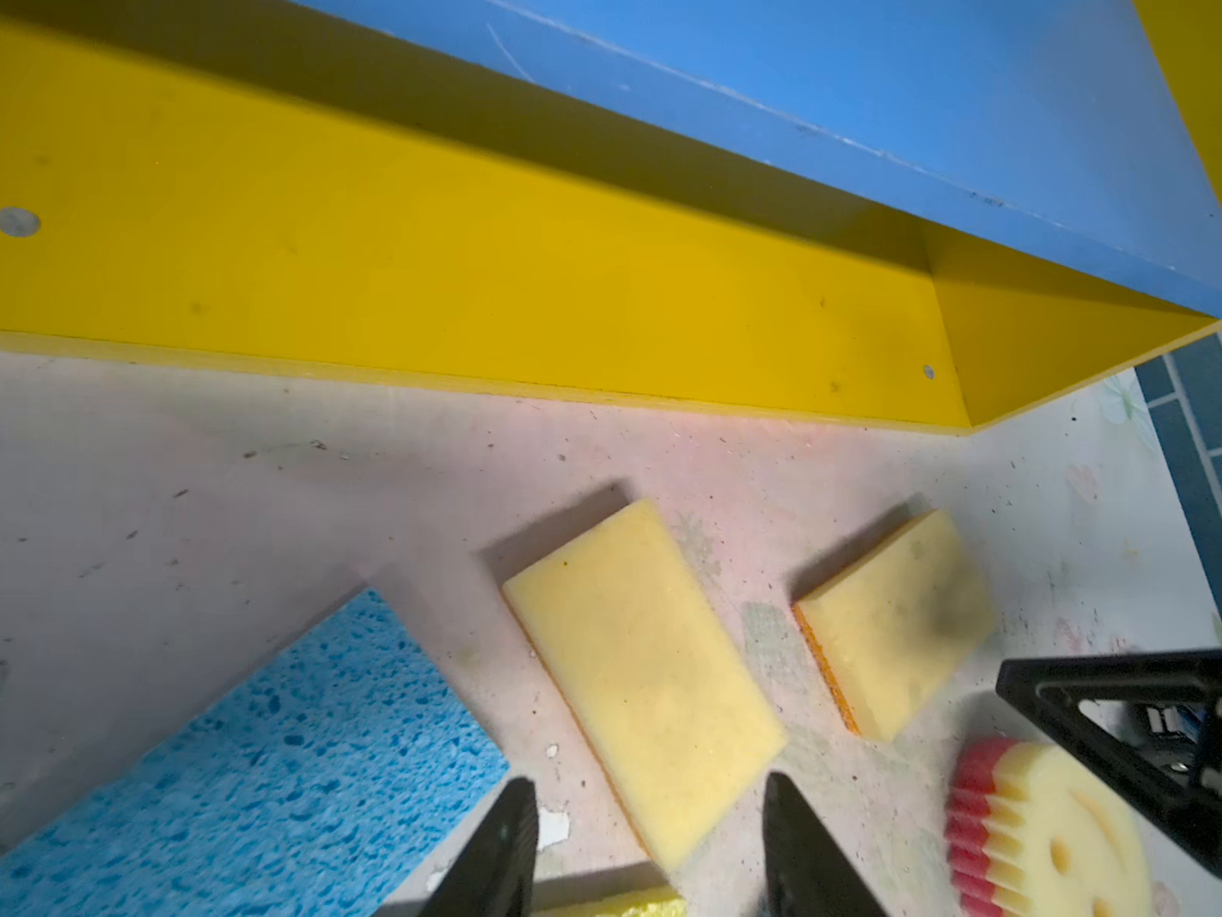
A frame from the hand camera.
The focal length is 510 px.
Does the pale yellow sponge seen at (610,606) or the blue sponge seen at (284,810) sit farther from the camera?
pale yellow sponge
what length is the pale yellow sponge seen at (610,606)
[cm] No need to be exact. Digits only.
11
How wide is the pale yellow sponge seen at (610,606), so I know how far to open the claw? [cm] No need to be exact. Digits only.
7
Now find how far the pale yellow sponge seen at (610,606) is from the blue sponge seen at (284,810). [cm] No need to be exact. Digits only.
12
